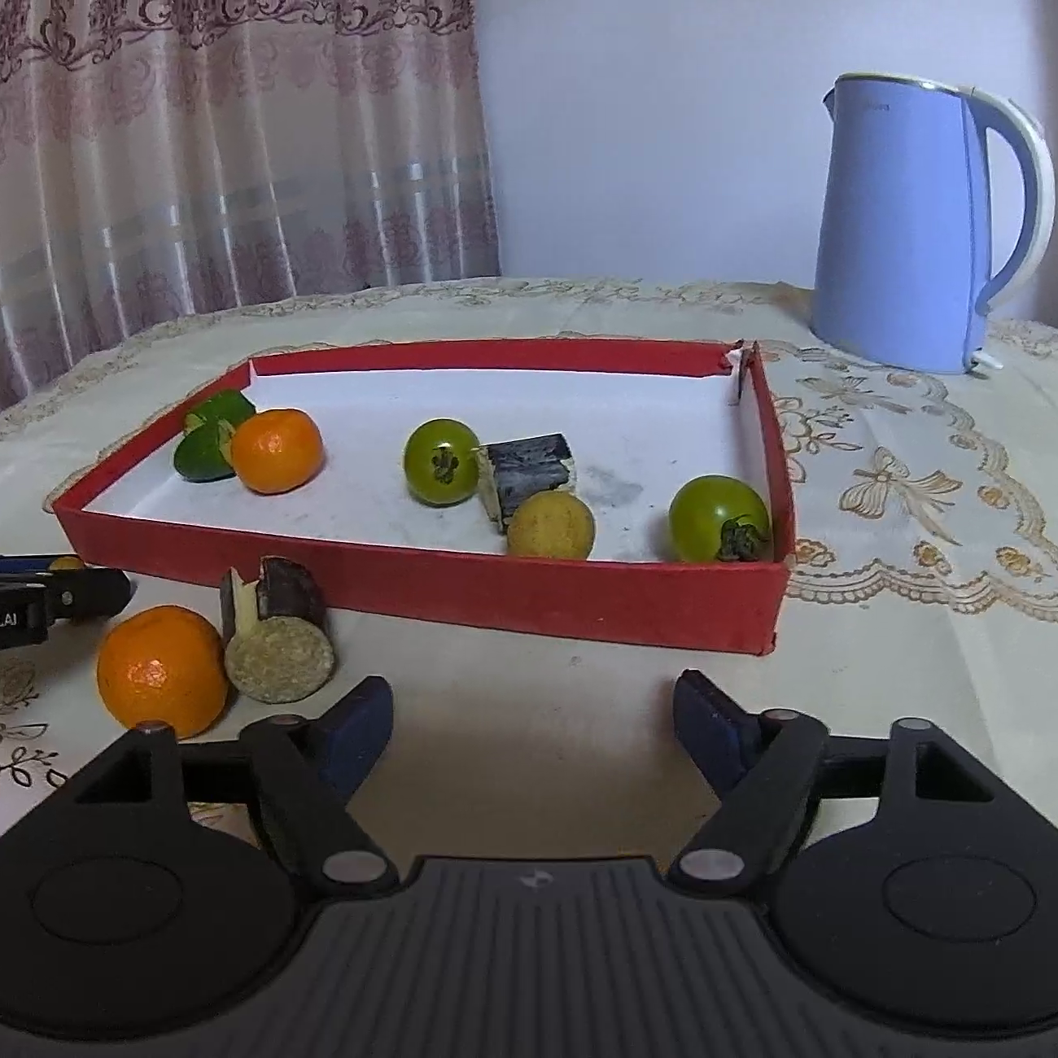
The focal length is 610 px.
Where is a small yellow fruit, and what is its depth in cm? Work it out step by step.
Pixel: (550, 526)
Endpoints: (510, 522), (594, 527)
Apparent span = √((594 - 510)² + (527 - 522)²) = 84 px
Actual span ≈ 2.8 cm
Distance from the camera = focal length × actual span / apparent span = 610 × 2.8 / 84 = 20.3 cm
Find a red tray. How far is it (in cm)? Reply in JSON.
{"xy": [410, 574], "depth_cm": 18.1}
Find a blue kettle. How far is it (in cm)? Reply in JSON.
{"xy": [923, 220], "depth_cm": 32.4}
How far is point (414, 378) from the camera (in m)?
0.35
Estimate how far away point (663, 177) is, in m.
1.00
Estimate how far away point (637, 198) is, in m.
1.06
